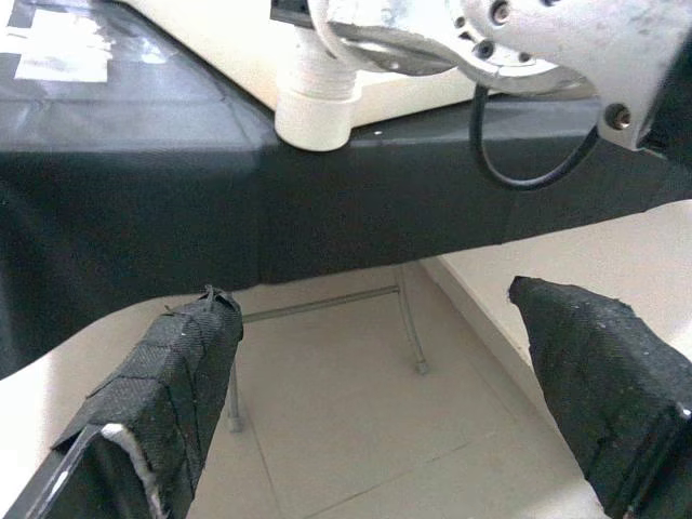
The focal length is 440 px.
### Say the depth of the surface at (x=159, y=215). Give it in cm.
27.5 cm

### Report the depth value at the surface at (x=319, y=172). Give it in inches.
12.0 in

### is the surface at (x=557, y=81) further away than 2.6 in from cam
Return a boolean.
True

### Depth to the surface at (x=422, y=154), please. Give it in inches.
13.5 in

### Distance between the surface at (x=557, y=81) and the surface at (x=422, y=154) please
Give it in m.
0.209 m

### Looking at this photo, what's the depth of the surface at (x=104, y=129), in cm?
26.5 cm

